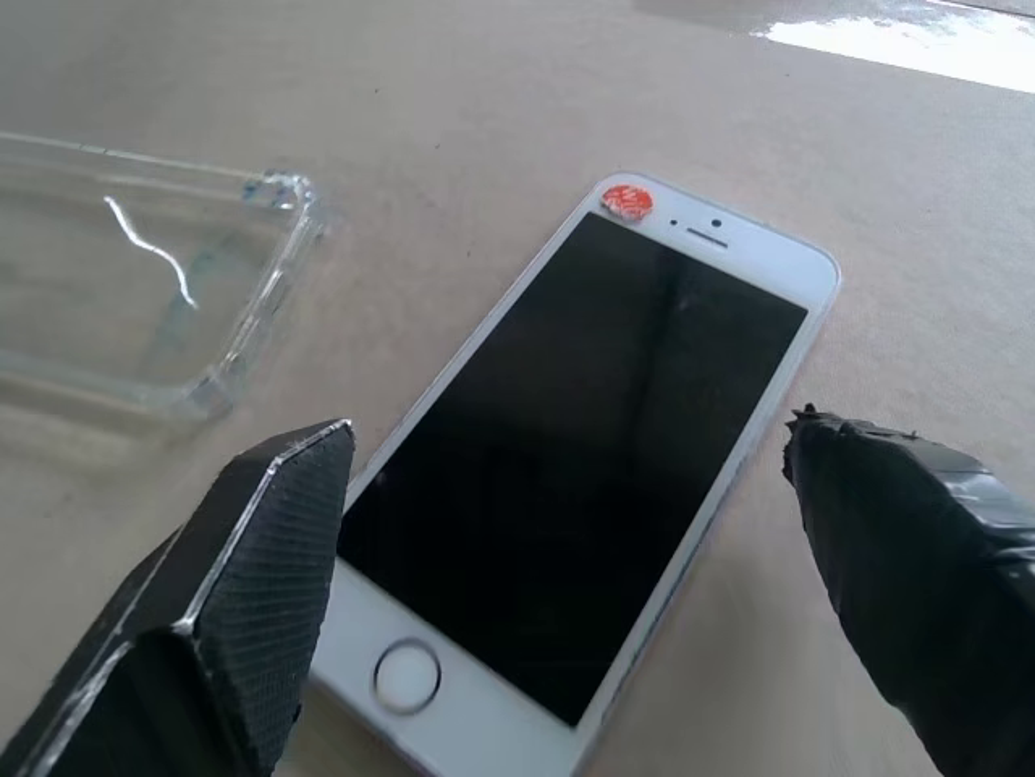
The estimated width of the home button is 10 millimetres.
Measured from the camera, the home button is 99 millimetres away.
